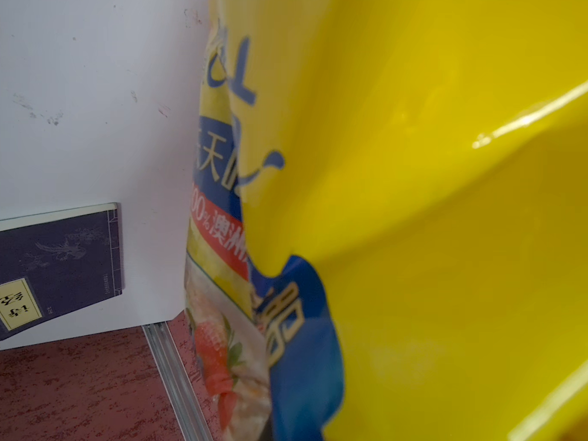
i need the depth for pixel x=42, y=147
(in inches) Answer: 10.1 in
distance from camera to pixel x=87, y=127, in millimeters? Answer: 263 mm
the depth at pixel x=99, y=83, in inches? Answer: 9.5 in
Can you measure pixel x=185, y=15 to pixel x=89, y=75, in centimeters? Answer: 8.3 cm
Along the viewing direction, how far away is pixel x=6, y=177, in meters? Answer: 0.261 m
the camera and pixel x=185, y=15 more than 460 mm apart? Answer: no
